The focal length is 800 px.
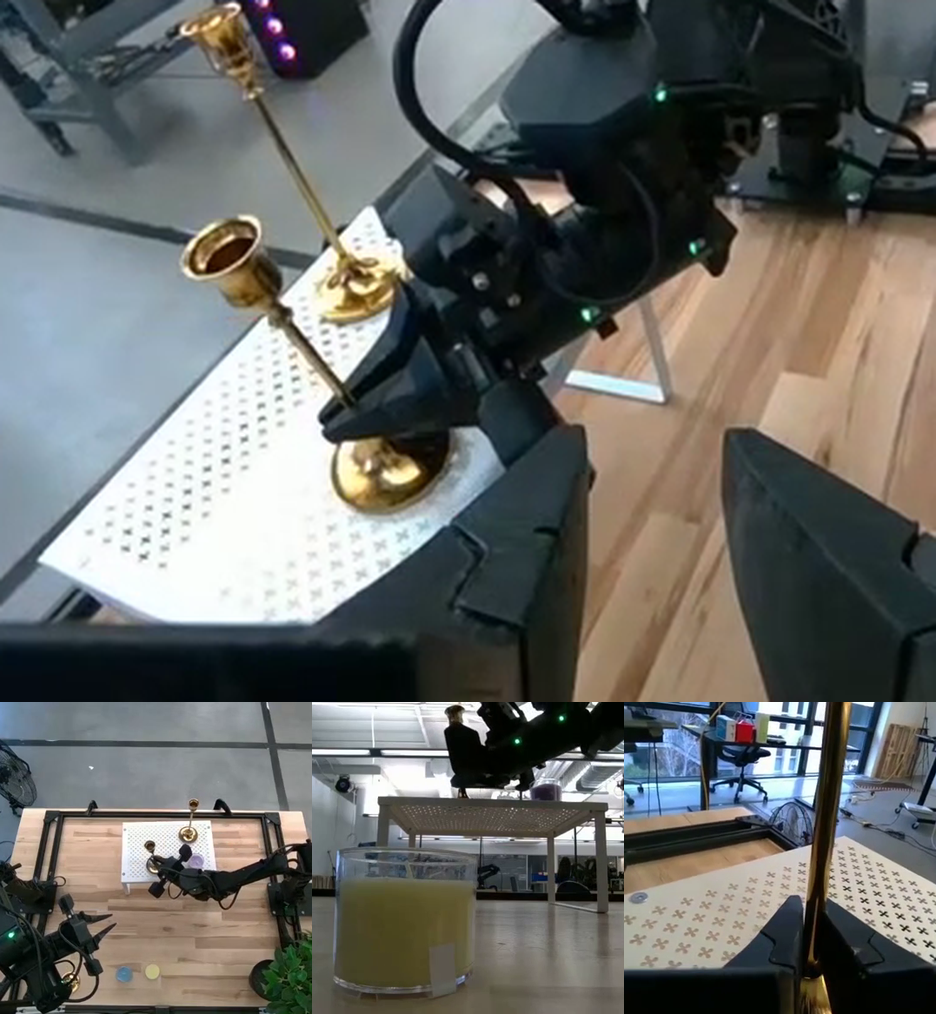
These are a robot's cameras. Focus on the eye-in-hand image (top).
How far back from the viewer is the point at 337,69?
379.7cm

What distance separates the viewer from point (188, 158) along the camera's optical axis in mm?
3560

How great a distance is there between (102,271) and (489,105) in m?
1.551

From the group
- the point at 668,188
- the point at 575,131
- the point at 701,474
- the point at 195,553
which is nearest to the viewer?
the point at 575,131

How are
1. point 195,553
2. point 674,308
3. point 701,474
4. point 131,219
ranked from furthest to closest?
point 131,219 > point 674,308 > point 701,474 > point 195,553

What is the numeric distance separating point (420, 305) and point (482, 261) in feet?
0.227

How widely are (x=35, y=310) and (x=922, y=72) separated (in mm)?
3007

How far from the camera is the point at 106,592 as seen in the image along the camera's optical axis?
17.10 inches

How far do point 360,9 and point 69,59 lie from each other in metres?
1.331

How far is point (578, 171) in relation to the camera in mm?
323

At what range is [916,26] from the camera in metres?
2.300

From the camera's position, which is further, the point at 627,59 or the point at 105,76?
the point at 105,76

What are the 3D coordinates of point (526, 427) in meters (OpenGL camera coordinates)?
(0.024, -0.030, -0.315)

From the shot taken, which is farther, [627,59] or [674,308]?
[674,308]

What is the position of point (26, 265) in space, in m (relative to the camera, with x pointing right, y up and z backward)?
(-1.675, 0.328, -3.282)

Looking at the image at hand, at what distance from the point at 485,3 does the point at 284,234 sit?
1.816 m

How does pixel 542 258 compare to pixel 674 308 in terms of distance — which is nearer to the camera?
pixel 542 258

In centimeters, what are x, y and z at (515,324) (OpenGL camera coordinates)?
(2.2, 1.2, -35.9)

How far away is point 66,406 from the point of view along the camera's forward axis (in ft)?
8.200

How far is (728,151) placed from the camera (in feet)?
1.197

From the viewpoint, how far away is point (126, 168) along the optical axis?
3679 mm

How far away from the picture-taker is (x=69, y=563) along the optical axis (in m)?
0.460

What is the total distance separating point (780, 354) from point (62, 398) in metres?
2.420
